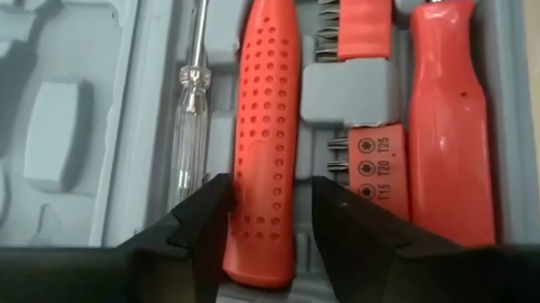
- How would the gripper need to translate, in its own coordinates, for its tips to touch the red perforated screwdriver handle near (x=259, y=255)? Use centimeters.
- left: 1 cm, then down: 1 cm, then back: 2 cm
